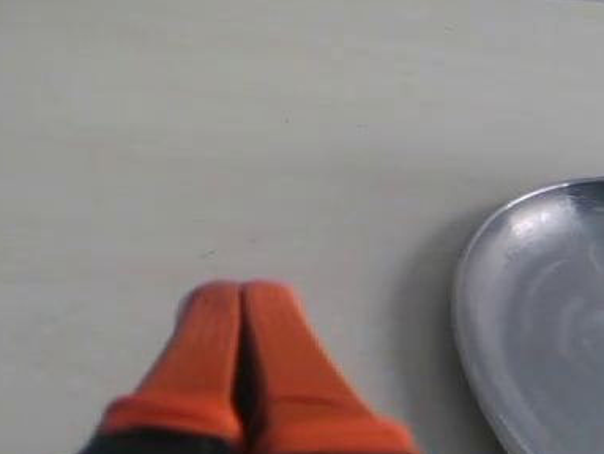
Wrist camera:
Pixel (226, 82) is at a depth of 50.2 cm.
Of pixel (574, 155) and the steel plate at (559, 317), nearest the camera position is the steel plate at (559, 317).
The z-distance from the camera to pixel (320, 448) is 7.8 cm.
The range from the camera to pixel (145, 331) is 33.9 cm.
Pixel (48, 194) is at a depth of 39.6 cm.
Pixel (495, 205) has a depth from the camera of 43.8 cm.
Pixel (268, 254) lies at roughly 38.5 cm from the camera.
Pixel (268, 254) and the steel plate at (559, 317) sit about 13.6 cm from each other.
